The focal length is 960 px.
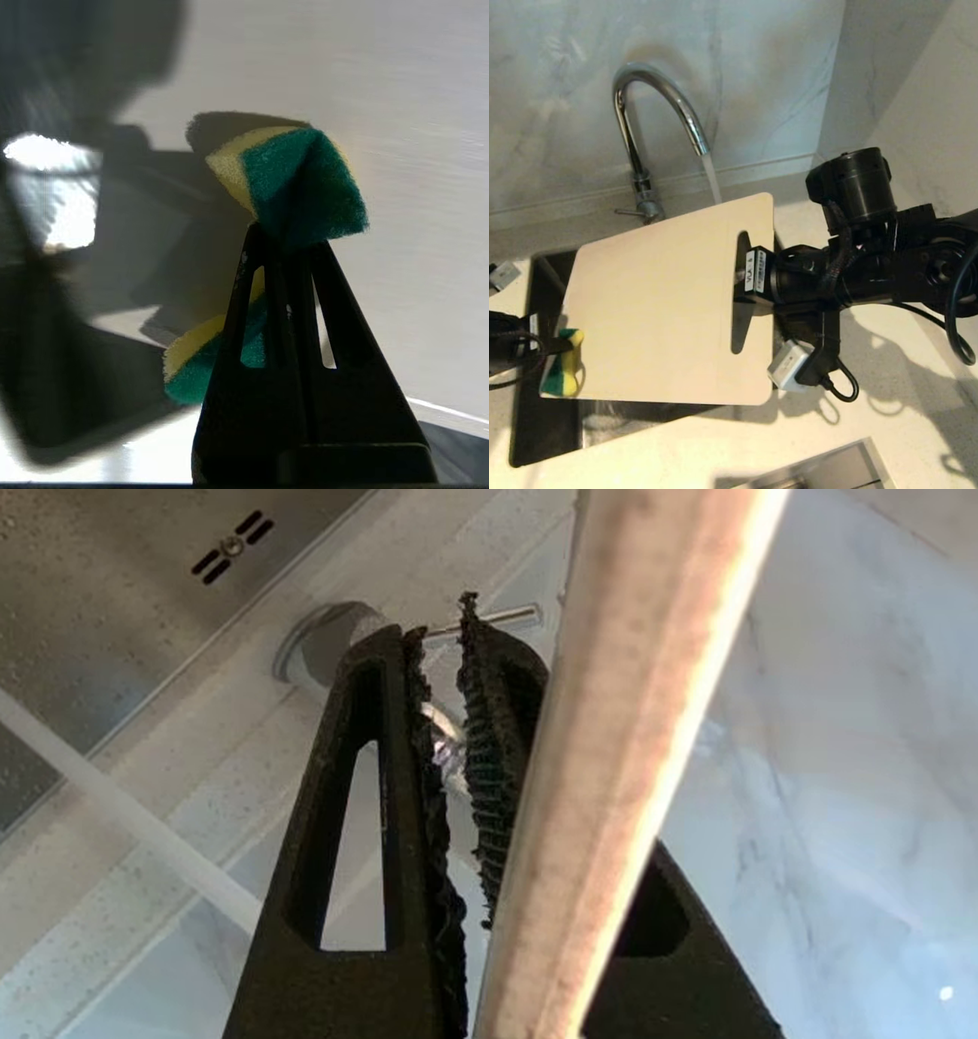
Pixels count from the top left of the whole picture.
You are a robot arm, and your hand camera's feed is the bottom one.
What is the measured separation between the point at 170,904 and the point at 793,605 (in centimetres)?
42.0

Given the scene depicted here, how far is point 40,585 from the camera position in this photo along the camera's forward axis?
0.47 meters

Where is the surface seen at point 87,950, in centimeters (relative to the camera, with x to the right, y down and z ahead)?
(-22.0, 10.3, 50.3)

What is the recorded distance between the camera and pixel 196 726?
19.14 inches

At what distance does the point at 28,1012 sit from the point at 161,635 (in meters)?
0.22

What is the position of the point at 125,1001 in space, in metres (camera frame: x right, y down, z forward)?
(-0.198, 0.130, 0.503)

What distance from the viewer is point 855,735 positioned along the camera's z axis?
59.6cm

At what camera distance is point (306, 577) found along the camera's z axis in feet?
1.62

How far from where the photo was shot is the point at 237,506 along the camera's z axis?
499 mm

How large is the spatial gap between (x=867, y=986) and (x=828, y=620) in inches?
8.63

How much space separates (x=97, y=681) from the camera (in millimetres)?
466

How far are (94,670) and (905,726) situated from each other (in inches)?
18.34

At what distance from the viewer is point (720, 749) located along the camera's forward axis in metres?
0.59

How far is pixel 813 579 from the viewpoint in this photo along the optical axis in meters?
0.63

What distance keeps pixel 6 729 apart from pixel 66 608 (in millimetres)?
71

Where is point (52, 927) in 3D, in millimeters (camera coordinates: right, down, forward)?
(-238, 90, 496)

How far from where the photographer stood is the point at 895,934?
1.833ft

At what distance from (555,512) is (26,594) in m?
0.33
